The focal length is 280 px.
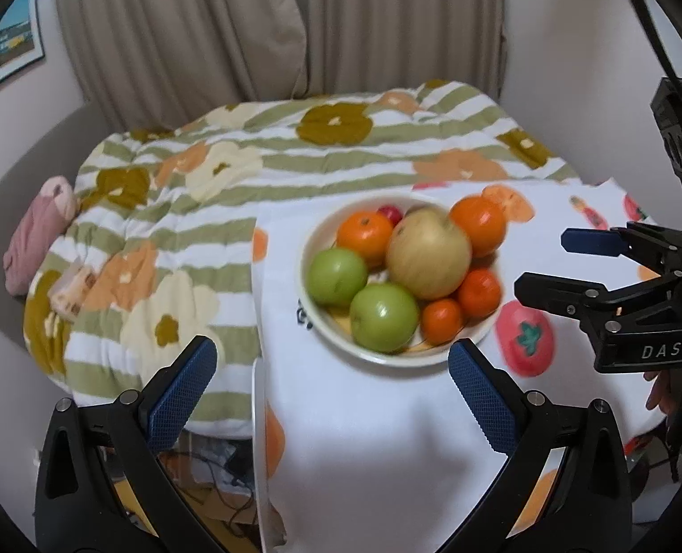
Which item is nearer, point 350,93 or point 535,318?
point 535,318

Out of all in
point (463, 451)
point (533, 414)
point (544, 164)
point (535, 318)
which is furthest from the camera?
point (544, 164)

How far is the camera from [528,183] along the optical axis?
0.369m

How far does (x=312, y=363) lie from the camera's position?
0.227m

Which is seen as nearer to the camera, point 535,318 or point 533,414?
point 533,414

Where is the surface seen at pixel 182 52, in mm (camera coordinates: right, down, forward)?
(-680, -952, 729)

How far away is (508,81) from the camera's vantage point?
0.938 meters

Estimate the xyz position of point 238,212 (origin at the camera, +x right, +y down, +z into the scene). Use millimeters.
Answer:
(-253, -157, 638)

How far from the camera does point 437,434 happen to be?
0.185 meters

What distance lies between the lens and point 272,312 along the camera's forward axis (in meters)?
0.257

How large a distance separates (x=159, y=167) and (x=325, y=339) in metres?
0.946

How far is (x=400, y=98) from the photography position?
0.950 metres

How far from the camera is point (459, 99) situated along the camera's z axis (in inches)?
34.11

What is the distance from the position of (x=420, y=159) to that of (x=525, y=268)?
53.9 centimetres

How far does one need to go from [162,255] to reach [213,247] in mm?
147

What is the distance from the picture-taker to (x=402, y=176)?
0.646m

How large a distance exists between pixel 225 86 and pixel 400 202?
112.5cm
